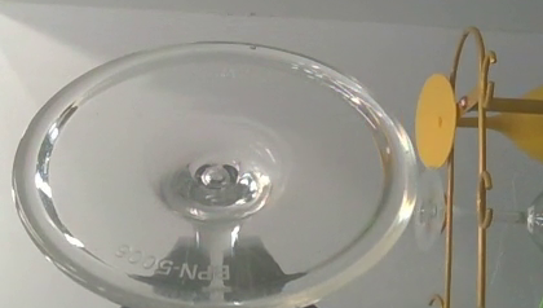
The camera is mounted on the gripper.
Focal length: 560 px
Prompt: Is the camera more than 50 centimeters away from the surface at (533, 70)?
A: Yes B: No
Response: A

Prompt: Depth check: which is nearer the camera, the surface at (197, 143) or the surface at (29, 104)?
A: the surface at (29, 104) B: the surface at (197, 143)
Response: B

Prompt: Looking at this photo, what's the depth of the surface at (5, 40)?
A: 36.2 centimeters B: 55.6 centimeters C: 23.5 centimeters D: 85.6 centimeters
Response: D

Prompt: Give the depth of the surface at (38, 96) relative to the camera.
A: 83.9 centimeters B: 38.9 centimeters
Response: A

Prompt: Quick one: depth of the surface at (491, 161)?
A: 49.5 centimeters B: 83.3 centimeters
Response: B

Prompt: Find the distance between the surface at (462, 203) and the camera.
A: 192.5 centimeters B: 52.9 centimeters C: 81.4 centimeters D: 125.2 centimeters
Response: C

